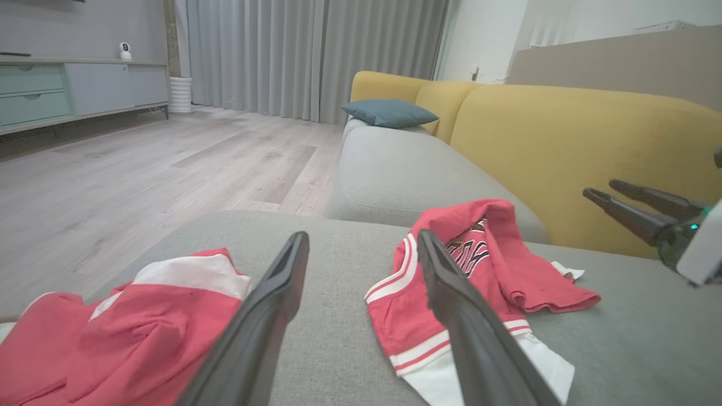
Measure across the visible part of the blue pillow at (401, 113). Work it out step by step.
Real span ~ 64.9 cm
Edges: (342, 107), (438, 118)
Span in pixels = sqrt((438 - 342)**2 + (118 - 107)**2) = 97 px
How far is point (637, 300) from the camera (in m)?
0.36
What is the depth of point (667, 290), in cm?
40.6
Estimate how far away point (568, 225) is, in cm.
69.0
